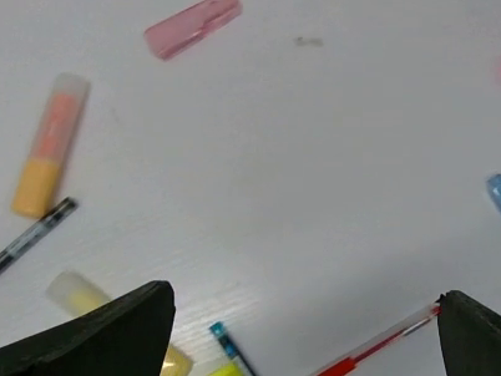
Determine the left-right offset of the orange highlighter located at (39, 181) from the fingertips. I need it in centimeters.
20.8 centimeters to the left
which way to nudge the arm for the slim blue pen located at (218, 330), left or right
left
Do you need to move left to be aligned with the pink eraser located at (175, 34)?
yes
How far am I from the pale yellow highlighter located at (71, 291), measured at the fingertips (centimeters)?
~27.7 centimeters
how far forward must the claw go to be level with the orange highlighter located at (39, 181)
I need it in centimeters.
~18.2 centimeters
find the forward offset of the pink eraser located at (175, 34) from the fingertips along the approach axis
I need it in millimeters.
~309 millimeters
